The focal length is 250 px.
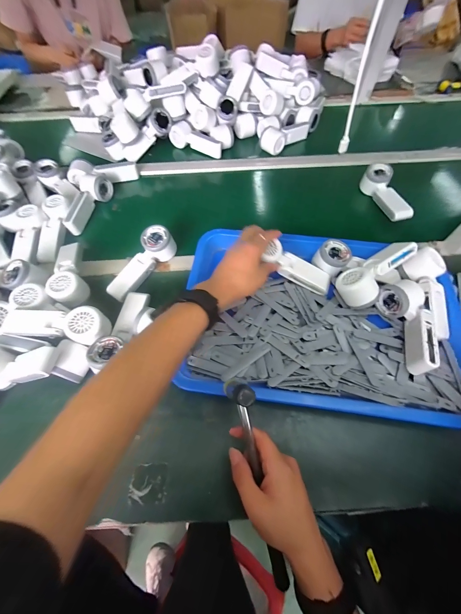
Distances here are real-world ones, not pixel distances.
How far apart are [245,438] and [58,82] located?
5.099 feet

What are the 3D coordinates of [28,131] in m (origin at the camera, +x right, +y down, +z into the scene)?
(-0.742, -0.645, 0.902)

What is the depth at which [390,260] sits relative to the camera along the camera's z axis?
42.9 centimetres

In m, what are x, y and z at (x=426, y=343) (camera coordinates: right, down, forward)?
(0.290, 0.055, 0.363)

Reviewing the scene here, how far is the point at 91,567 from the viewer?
0.484 metres

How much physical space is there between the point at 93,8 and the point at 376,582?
2.009 m

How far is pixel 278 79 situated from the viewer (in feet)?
2.554

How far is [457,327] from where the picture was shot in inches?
16.14

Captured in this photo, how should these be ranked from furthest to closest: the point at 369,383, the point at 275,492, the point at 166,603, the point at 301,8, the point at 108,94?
the point at 301,8, the point at 108,94, the point at 166,603, the point at 369,383, the point at 275,492

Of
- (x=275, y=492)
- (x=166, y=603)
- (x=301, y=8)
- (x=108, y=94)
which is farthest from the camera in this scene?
(x=301, y=8)

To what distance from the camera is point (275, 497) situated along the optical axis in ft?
0.896

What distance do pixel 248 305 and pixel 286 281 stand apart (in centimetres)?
8.7

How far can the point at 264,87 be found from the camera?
0.752 meters

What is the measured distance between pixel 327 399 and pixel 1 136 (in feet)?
3.730

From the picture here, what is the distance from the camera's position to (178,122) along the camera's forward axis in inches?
28.60

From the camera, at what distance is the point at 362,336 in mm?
421

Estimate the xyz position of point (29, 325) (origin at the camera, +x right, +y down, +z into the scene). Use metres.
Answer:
(-0.342, 0.031, 0.416)

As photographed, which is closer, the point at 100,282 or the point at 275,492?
the point at 275,492

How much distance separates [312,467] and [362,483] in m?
0.066

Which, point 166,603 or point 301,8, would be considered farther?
point 301,8

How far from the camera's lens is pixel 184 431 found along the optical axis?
1.236ft

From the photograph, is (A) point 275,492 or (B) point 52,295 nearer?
(A) point 275,492

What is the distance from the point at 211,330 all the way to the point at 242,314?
0.061 meters
